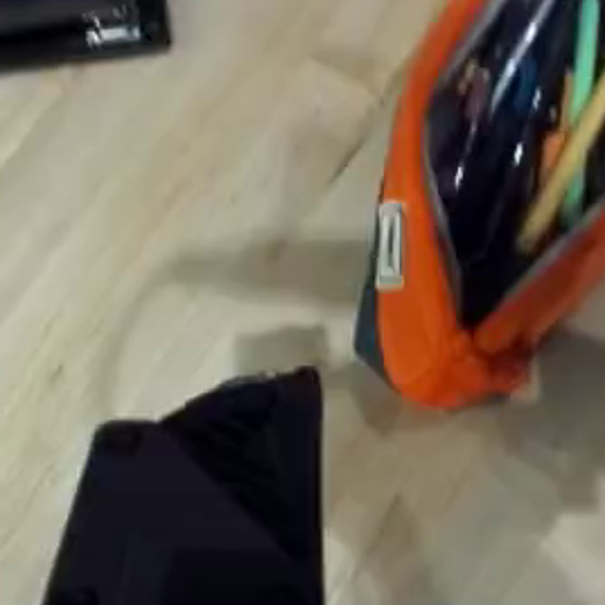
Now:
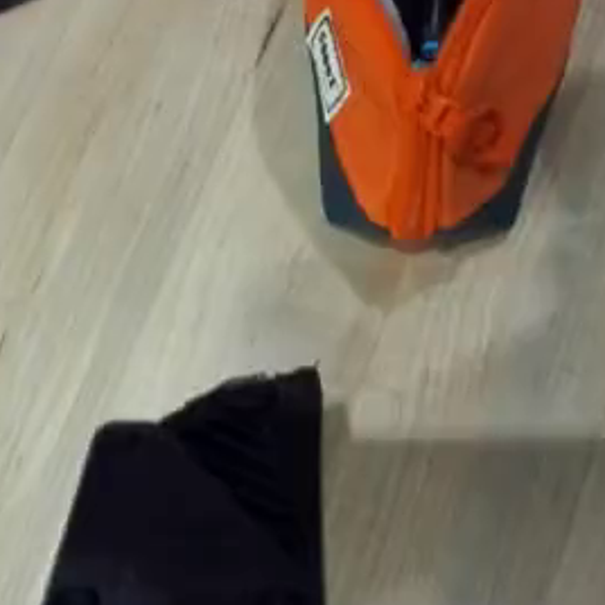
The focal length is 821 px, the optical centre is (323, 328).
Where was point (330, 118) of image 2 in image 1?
[380, 288]
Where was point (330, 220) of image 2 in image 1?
[357, 354]
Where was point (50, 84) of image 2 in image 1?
[142, 146]
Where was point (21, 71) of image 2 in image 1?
[117, 124]
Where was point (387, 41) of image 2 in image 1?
[446, 303]
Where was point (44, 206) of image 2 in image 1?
[115, 261]
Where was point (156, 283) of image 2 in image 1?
[199, 358]
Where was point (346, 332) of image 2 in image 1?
[344, 445]
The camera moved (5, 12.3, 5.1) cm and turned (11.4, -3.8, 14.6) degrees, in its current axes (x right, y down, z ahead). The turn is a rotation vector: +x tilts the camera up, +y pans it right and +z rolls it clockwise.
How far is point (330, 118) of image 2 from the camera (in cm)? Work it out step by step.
Match in image 1: (380, 288)
Lens distortion: small
Corrected for the turn = (380, 288) rotated by (-11.4, 3.8, -14.6) degrees = (444, 430)
Parallax in y = 430 - 118 = 312 px
Pixels from centre = 430 - 328 = 102 px
Depth = (focal length · move down - pixels from centre · move ahead) / parallax = (821 · 12.3 - 102 · 5.1) / 312 = (10098.3 - 520.2) / 312 = 9578.1 / 312 = 30.7 cm
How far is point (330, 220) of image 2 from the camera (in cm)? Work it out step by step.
Match in image 1: (357, 354)
Lens distortion: small
Corrected for the turn = (357, 354) rotated by (-11.4, 3.8, -14.6) degrees = (440, 503)
Parallax in y = 503 - 220 = 283 px
Pixels from centre = 503 - 328 = 175 px
Depth = (focal length · move down - pixels from centre · move ahead) / parallax = (821 · 12.3 - 175 · 5.1) / 283 = (10098.3 - 892.5) / 283 = 9205.8 / 283 = 32.5 cm
